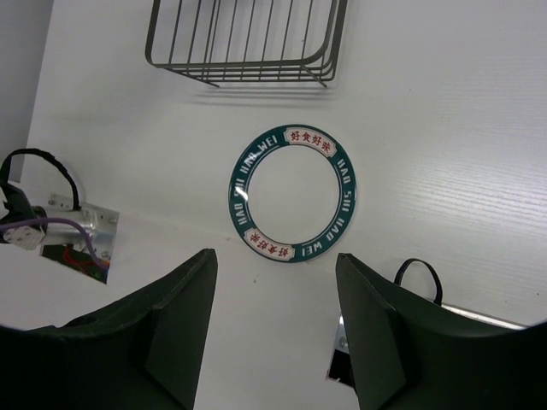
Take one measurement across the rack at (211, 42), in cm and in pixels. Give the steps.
Physical size ≈ 25.6 cm
Opposite edges: (146, 43), (340, 43)
Size in the image = 340 - 146 = 194 px
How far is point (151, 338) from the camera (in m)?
0.074
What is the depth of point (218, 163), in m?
0.504
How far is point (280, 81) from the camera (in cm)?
46.7
